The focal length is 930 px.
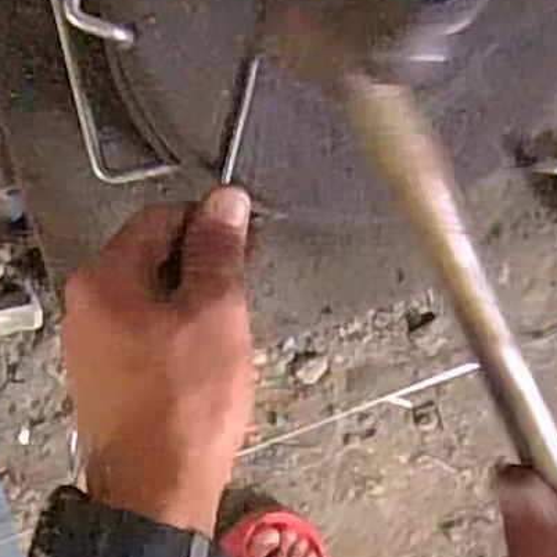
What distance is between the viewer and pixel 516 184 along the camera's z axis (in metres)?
0.50

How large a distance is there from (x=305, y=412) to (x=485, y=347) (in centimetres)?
66.4

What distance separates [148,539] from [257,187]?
0.22m

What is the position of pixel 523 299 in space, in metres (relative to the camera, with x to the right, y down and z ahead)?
(0.255, 0.022, 1.003)

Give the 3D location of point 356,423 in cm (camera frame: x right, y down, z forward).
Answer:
(7.8, 14.6, 96.1)

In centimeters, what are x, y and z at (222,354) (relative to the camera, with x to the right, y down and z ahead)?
(-1.9, 2.5, 31.1)

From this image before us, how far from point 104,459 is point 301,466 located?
26.12 inches

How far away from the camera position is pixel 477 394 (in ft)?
3.27

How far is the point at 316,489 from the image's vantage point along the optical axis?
37.41 inches

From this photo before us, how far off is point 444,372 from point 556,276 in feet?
0.52

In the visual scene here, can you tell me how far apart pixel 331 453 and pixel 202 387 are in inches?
26.48

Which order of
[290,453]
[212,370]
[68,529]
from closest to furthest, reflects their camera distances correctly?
[68,529] → [212,370] → [290,453]

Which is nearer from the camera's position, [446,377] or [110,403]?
[110,403]

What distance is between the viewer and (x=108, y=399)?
307 mm

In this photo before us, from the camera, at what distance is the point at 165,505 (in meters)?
0.28

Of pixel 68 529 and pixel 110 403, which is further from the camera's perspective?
pixel 110 403

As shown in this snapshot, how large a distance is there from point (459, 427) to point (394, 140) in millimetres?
780

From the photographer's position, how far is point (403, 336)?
967 millimetres

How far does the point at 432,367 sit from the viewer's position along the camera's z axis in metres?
0.98

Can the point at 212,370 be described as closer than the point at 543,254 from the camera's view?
Yes

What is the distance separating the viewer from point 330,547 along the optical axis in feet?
3.14

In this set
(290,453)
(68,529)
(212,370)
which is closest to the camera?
(68,529)

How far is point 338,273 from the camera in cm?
48.3
